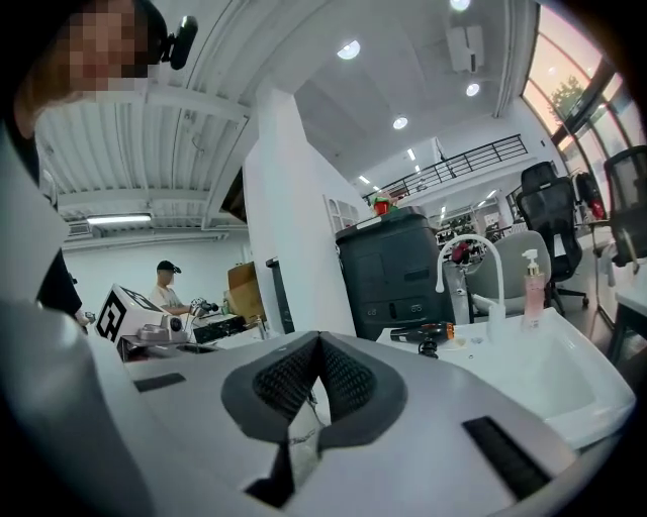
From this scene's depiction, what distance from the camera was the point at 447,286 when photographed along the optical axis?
2.148 feet

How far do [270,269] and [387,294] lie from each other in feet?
3.511

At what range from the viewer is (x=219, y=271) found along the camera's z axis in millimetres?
2905

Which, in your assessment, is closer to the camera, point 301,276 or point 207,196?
point 301,276

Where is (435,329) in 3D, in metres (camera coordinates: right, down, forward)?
(0.394, 0.257, 0.445)

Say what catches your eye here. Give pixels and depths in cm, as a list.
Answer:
- hair dryer (425,332): 47.2 cm

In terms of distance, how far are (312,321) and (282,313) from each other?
0.674 meters

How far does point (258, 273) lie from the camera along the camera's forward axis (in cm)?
134.9

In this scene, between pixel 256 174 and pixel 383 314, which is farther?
pixel 256 174

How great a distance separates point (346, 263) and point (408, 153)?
6.338 metres

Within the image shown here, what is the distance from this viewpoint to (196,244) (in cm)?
272.7

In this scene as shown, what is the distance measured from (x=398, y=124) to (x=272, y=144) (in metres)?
5.052

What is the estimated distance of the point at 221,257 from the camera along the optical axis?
9.817ft

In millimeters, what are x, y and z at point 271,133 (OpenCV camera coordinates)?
(-347, -816, 818)

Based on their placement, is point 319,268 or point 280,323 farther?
point 280,323

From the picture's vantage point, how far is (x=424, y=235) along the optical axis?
26.63 inches

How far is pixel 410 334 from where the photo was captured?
1.691 ft

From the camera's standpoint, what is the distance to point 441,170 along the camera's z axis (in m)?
4.490
